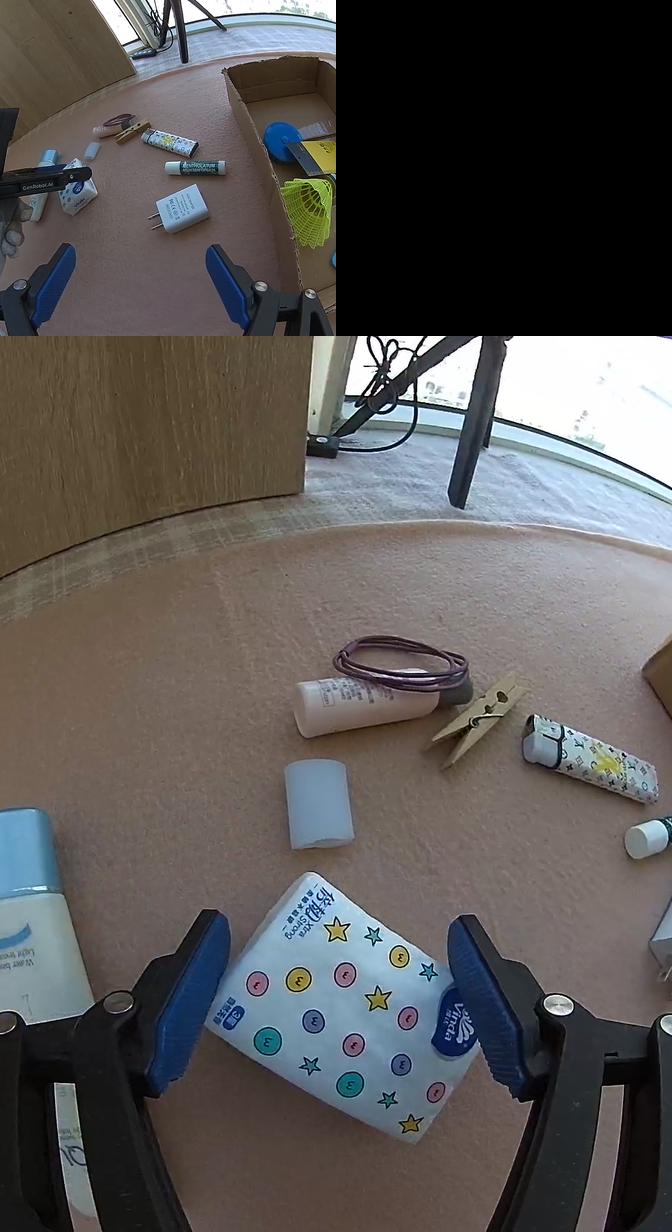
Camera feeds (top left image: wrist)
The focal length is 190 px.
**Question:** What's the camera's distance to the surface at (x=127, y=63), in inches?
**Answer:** About 14.8 in

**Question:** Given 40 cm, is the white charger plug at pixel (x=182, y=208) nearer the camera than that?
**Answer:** Yes

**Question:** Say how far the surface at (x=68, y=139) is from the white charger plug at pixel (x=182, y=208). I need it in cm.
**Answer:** About 29.9 cm

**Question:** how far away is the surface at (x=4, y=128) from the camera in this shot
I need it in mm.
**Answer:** About 144 mm

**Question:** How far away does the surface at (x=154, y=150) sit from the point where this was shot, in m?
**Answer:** About 0.262 m

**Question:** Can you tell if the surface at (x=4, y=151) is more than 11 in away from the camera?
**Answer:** No

